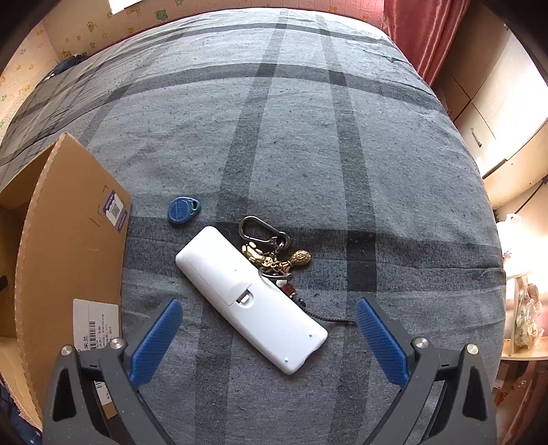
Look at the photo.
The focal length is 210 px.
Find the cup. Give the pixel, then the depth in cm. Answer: not in the image
